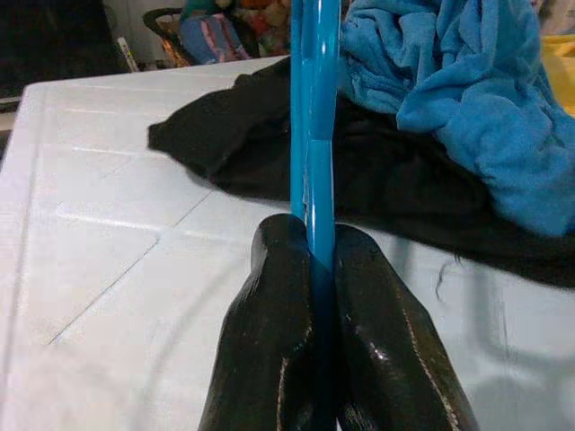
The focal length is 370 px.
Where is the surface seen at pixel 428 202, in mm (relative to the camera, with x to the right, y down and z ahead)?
(95, -9, 246)

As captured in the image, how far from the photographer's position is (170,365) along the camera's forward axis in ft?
0.58

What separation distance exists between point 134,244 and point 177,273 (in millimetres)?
46

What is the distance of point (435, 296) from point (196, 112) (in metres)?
0.21

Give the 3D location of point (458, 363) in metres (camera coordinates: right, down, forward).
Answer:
(0.084, 0.073, 0.177)

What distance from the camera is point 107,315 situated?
20.2 cm

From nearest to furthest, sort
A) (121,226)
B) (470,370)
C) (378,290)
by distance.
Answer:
1. (378,290)
2. (470,370)
3. (121,226)

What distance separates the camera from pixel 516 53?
248mm

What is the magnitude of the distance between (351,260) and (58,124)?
0.50 meters

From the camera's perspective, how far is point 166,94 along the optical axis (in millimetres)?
542

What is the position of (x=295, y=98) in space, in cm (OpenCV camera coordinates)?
(0.3, -5.0, 15.4)

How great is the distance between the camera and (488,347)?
18.5 centimetres

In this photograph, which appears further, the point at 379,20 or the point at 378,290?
the point at 379,20

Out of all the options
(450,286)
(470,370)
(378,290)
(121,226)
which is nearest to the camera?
(378,290)

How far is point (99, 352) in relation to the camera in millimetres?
183

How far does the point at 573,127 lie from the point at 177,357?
291 mm

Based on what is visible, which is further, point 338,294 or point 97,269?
point 97,269

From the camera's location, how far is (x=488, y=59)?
0.770 ft

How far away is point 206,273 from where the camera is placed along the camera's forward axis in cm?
23.0

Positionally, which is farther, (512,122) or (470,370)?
(512,122)

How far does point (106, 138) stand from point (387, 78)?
0.31 metres

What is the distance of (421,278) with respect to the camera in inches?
8.83

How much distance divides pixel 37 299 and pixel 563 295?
31.0cm
